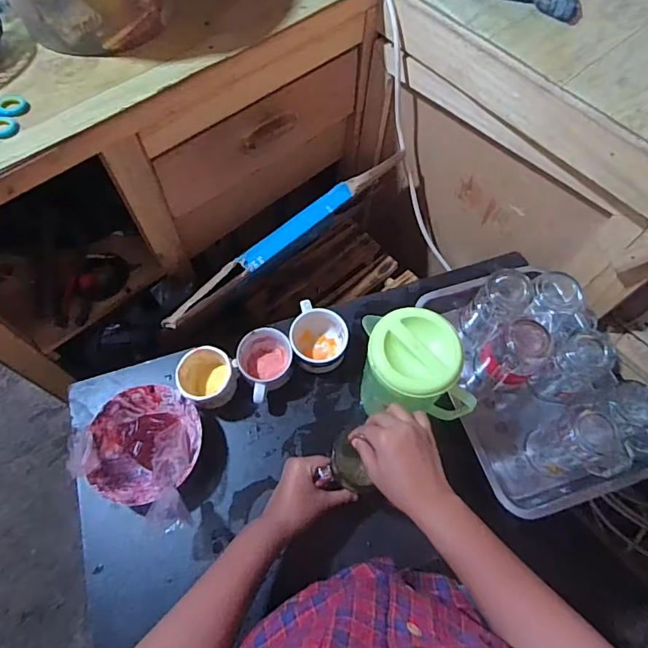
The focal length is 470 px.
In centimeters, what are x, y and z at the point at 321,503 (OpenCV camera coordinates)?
(-0.4, 21.9, 59.3)

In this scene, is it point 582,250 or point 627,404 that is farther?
point 582,250

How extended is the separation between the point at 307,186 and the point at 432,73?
1.323ft

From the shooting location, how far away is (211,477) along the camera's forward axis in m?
0.683

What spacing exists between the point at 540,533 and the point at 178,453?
120.0 centimetres

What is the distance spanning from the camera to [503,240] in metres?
0.879

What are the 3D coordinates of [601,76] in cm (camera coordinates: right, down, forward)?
(37.4, -33.5, 61.4)

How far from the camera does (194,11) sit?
0.639 meters

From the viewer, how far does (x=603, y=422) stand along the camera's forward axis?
602 millimetres

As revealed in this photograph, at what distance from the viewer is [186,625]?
45.5 centimetres

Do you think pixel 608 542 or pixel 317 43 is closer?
pixel 317 43

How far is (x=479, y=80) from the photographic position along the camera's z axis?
2.234ft

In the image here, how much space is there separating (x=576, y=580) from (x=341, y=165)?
1302 mm

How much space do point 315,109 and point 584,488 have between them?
729 mm

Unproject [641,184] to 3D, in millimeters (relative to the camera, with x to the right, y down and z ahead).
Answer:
(406, -179, 591)

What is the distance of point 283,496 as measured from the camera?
577 millimetres

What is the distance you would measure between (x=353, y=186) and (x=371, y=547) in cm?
57.4

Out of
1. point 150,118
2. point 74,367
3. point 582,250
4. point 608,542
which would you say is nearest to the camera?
point 150,118

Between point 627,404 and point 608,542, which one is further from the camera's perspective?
point 608,542

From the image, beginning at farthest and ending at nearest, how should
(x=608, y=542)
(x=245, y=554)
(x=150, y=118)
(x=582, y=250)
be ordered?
(x=608, y=542)
(x=582, y=250)
(x=150, y=118)
(x=245, y=554)

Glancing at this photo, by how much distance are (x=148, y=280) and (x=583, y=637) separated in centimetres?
76.8

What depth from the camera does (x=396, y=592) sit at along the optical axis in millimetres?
413

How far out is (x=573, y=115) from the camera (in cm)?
60.3
